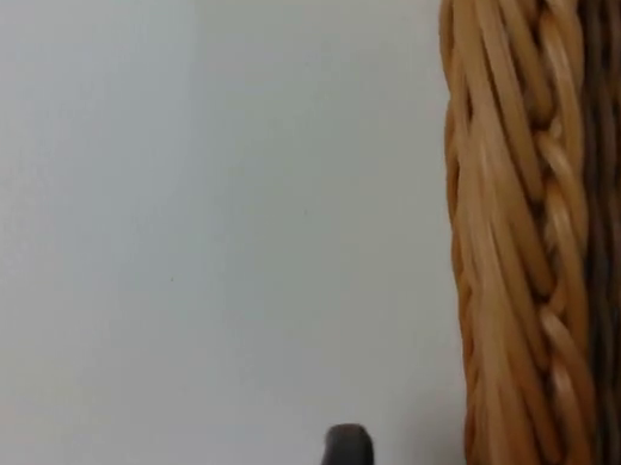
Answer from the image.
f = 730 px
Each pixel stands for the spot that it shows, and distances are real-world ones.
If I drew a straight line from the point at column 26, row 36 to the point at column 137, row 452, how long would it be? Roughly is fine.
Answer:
Approximately 93mm
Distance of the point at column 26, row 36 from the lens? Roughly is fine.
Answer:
Approximately 156mm
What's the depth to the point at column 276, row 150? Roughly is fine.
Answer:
Approximately 170mm
